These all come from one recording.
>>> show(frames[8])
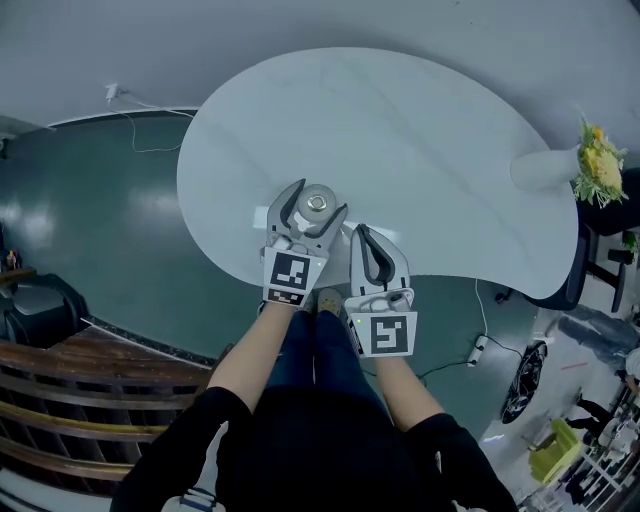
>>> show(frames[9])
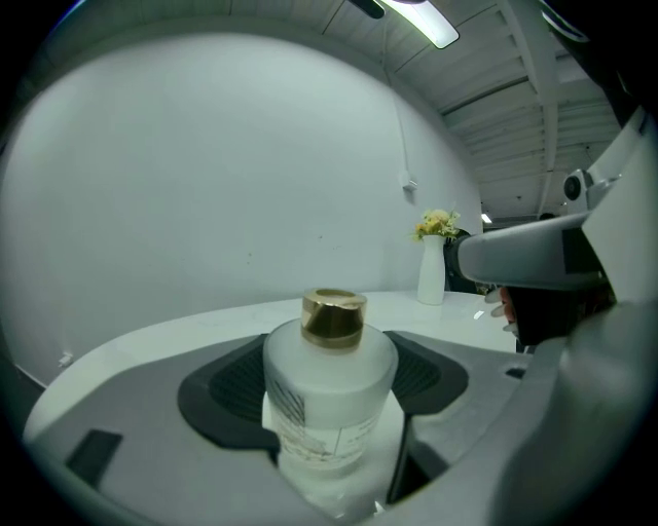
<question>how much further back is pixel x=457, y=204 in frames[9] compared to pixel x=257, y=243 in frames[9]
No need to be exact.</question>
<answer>Just about 68 cm.</answer>
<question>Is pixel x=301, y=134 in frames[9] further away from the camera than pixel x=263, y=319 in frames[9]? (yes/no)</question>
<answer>Yes.</answer>
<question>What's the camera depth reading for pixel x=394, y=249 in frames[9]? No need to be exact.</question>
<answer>Looks like 74 cm.</answer>
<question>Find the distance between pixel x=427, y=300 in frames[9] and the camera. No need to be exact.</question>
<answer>The camera is 48 cm from pixel x=427, y=300 in frames[9].</answer>
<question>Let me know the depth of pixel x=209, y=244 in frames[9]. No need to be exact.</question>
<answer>Its depth is about 40 cm.</answer>
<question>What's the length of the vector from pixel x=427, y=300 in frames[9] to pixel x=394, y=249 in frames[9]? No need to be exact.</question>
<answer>They're about 33 cm apart.</answer>
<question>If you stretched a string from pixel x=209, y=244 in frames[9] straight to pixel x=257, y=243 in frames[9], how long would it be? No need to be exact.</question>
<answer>My estimate is 15 cm.</answer>
